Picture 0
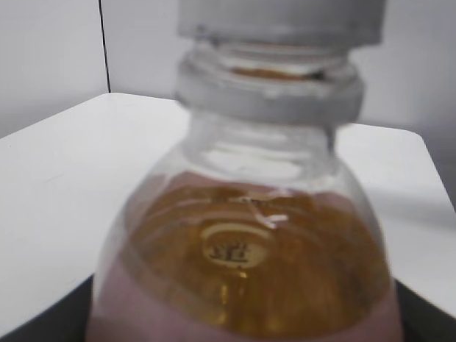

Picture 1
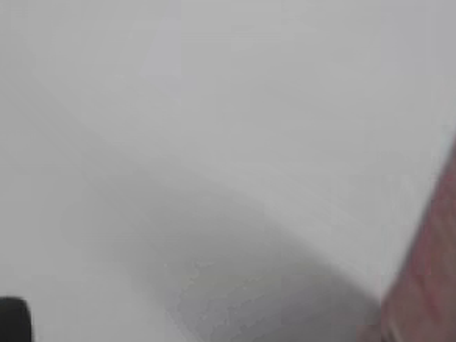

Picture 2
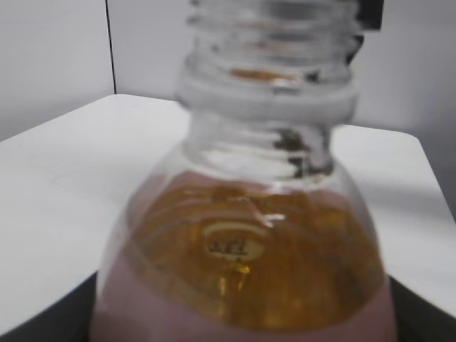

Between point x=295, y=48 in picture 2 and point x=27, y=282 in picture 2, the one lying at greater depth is point x=295, y=48 in picture 2.
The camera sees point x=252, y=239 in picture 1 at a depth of 28.6 cm.
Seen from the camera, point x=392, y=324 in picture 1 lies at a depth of 20.3 cm.
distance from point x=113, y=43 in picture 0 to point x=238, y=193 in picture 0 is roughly 44.4 cm
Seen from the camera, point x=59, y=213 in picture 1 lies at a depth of 28.1 cm.
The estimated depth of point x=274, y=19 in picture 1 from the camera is 42.9 cm.
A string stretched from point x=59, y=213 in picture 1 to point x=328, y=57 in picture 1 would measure 18.6 cm.
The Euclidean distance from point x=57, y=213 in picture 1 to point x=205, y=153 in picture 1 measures 6.9 cm.
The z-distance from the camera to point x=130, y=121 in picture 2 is 58.6 cm.
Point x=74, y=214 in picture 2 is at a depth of 35.1 cm.
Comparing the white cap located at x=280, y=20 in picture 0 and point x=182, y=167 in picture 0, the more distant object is the white cap located at x=280, y=20 in picture 0.
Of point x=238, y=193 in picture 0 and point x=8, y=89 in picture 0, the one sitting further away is point x=8, y=89 in picture 0.
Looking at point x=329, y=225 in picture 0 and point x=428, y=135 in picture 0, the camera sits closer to point x=329, y=225 in picture 0.
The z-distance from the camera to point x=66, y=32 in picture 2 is 59.4 cm.
